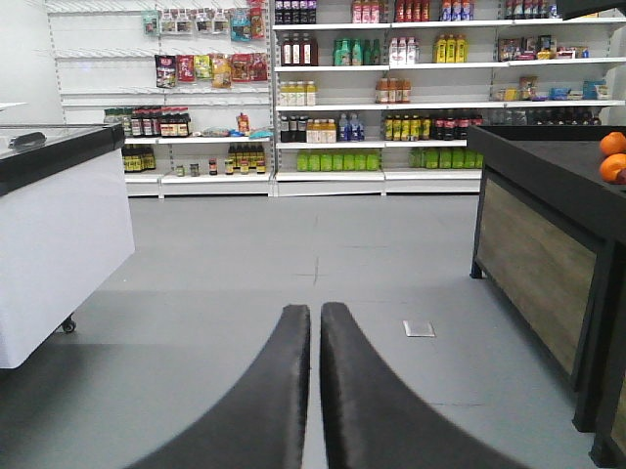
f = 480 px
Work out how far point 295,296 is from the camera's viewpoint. It's 225.0 centimetres away.
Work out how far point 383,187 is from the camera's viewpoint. It's 389.5 centimetres away.
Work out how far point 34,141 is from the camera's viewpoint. It's 143.1 centimetres away.
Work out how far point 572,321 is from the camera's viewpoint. It's 142.2 centimetres away.
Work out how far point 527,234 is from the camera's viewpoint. It's 173.9 centimetres away.
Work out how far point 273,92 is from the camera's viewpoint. It's 404.9 centimetres away.
